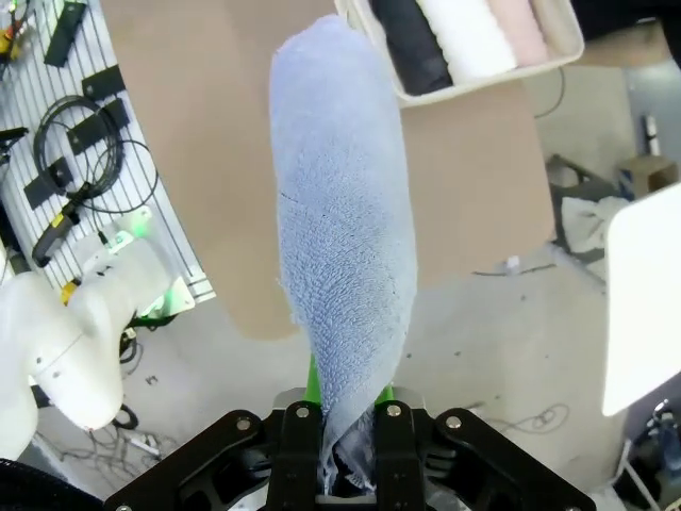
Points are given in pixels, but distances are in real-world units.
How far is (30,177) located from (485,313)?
178.3cm

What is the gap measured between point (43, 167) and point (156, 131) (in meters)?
0.387

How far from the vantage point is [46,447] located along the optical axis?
2014 mm

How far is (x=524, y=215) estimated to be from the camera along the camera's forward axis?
604mm

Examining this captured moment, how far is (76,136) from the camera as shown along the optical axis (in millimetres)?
640

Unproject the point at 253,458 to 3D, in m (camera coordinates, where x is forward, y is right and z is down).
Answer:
(0.098, -0.025, 0.054)

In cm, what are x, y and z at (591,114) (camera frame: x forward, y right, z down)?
(137.1, 111.0, -66.8)

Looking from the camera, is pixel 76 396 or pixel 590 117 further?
pixel 590 117

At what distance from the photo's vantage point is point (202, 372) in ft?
5.778

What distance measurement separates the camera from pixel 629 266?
68.1 centimetres

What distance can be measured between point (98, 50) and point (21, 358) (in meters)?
0.616

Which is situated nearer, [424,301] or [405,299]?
[405,299]

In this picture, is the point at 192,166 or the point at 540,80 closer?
the point at 192,166

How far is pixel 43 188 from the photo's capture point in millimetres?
671

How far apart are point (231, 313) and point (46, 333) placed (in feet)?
1.056

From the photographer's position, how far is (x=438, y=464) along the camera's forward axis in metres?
0.098

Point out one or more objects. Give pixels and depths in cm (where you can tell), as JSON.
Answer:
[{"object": "white rolled towel", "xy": [463, 38], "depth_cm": 38.6}, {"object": "pink rolled towel", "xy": [515, 27], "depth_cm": 43.2}, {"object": "periwinkle-blue cone-folded terry towel", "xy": [341, 213]}, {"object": "dark grey rolled towel", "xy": [410, 43], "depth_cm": 44.1}, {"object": "cream fabric basket", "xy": [488, 78], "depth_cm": 39.5}]

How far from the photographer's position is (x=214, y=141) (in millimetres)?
546
